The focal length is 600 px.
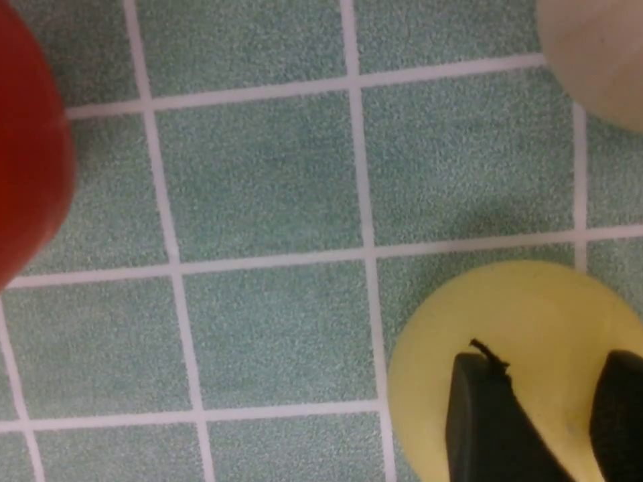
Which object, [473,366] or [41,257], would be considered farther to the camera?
[41,257]

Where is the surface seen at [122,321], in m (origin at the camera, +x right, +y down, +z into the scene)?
(-0.051, 0.021, 0.155)

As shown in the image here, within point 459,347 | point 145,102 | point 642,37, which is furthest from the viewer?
point 145,102

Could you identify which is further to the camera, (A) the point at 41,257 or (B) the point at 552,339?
(A) the point at 41,257

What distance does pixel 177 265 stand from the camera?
15.1cm

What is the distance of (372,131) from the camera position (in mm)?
139

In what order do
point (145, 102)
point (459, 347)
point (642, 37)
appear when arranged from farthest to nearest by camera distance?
point (145, 102), point (459, 347), point (642, 37)

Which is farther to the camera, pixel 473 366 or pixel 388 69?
pixel 388 69

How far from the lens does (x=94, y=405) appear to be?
16.1 centimetres

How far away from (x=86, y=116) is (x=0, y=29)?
1.67 inches

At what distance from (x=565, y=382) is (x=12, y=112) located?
108mm

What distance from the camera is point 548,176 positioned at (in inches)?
5.44

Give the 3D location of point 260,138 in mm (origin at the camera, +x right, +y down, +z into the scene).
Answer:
(-14, -24, 141)

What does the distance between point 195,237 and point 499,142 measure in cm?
7.5

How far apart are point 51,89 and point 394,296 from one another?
88 millimetres

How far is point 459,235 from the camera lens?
0.470 ft

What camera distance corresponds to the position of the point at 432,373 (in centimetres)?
12.3

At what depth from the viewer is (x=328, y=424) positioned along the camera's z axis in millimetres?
157

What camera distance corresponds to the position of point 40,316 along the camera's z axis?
15.7 cm

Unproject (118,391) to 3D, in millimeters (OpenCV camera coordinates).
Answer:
(-54, 40, 160)

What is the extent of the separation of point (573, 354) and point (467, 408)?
0.095ft

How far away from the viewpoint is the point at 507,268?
129 mm
